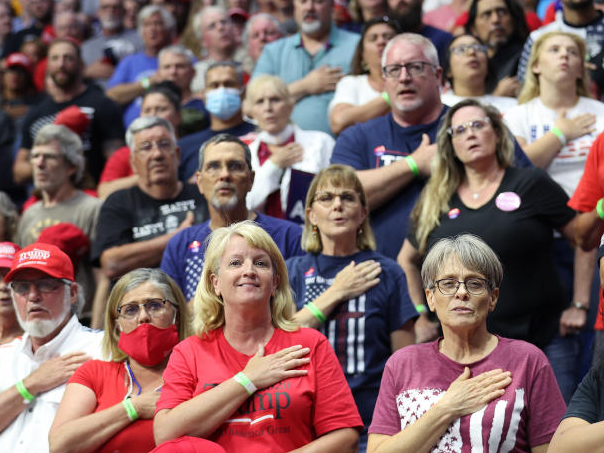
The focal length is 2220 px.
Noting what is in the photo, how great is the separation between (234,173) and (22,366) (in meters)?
1.73

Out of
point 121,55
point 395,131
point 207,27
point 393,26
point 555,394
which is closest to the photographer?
point 555,394

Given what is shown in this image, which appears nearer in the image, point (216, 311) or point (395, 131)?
point (216, 311)

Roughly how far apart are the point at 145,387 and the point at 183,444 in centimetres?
148

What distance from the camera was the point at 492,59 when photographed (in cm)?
1394

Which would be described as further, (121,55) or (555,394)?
(121,55)

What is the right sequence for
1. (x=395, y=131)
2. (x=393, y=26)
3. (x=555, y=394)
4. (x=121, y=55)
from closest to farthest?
1. (x=555, y=394)
2. (x=395, y=131)
3. (x=393, y=26)
4. (x=121, y=55)

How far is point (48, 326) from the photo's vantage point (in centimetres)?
959

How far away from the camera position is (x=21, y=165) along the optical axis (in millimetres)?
16309

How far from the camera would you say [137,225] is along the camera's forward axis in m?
12.1

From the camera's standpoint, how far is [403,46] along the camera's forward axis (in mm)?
11550

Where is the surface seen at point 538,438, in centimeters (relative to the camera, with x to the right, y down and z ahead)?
(76, 69, 717)

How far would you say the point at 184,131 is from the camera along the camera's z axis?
1488 centimetres

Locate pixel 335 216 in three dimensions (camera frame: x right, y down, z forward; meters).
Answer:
(0.14, -0.04, 9.46)

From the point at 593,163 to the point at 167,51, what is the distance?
22.4ft

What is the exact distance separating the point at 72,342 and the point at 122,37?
11808mm

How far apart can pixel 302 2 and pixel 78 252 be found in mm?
3313

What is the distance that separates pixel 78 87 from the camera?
16809 millimetres

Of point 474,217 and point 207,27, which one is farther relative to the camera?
point 207,27

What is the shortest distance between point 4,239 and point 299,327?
5520 millimetres

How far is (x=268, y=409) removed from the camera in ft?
24.7

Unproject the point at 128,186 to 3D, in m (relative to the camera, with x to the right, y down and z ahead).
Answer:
(-1.01, -0.23, 12.91)

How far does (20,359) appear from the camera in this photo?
9.60 m
